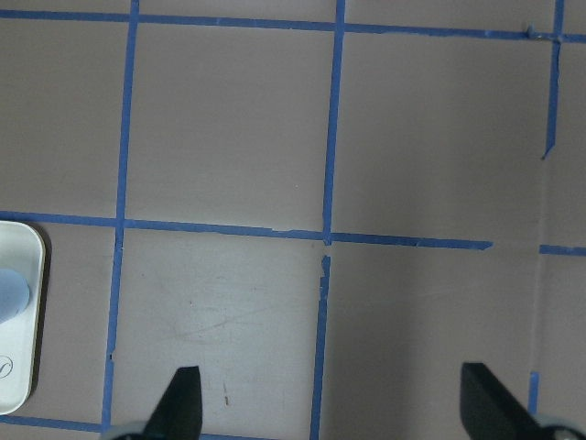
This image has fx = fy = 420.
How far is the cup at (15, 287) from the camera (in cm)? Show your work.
True size ≈ 5.1 cm
Edges: (15, 270), (15, 315)
Size in the image = 315 − 270 = 45 px
Distance from the camera = focal length × true size ÷ size in the image = 420 × 5.1 ÷ 45 = 47.6 cm
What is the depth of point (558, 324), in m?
0.473
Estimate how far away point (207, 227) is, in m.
0.490
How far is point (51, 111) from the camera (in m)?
0.497
